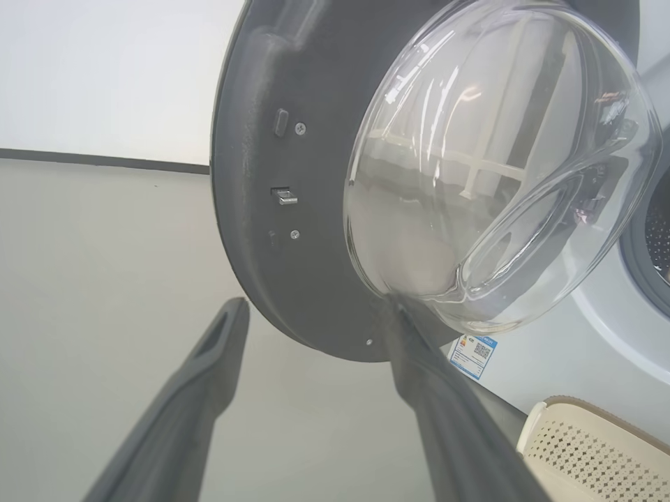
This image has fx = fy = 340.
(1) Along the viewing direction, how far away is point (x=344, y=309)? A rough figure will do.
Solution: 32 cm
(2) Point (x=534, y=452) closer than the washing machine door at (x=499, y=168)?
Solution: No
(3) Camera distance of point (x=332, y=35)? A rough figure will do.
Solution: 21 cm
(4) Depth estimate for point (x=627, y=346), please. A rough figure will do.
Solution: 50 cm
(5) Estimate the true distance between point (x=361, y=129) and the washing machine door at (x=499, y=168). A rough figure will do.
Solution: 11 cm
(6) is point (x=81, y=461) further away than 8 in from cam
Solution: Yes
